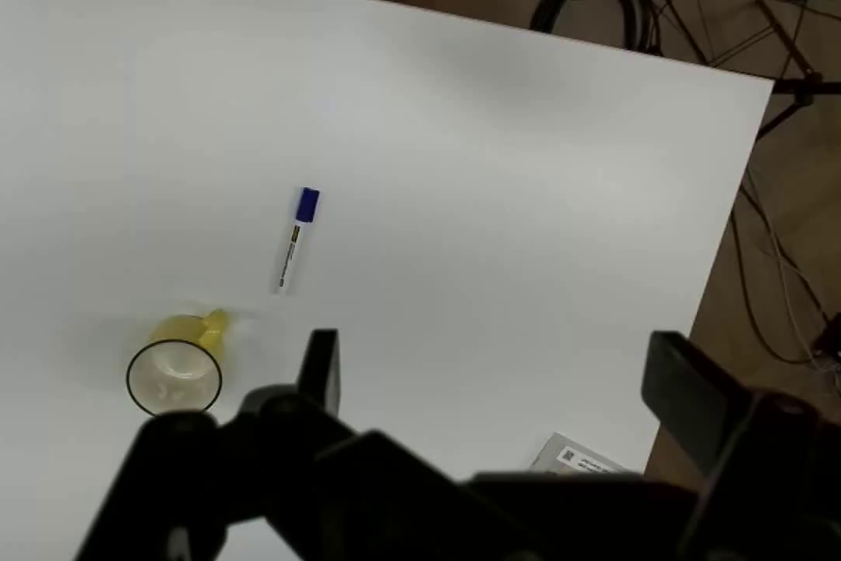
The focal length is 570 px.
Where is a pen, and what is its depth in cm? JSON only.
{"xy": [311, 195], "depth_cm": 64.7}
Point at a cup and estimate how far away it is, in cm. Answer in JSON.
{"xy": [172, 372], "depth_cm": 67.9}
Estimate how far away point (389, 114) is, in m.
0.642
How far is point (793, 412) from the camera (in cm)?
11.3
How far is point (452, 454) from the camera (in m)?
0.806
